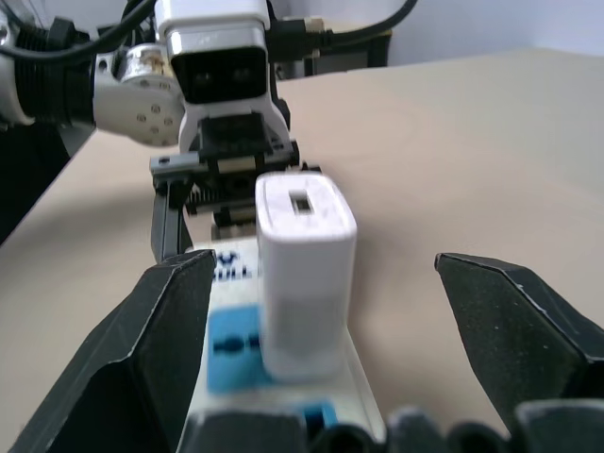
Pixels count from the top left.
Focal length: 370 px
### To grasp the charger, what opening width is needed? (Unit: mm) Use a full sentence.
Side to side, the width of the charger is about 24 millimeters.

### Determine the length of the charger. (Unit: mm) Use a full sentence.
Based on the photo, the length of the charger is estimated at 64 millimeters.

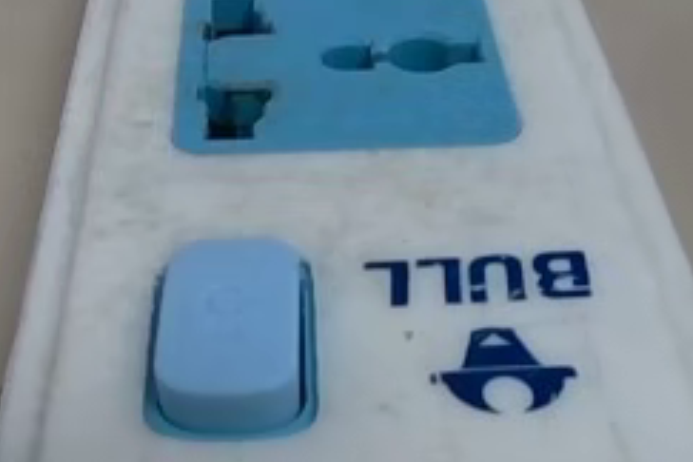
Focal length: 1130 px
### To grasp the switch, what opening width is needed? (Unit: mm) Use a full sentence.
Side to side, the width of the switch is about 11 millimeters.

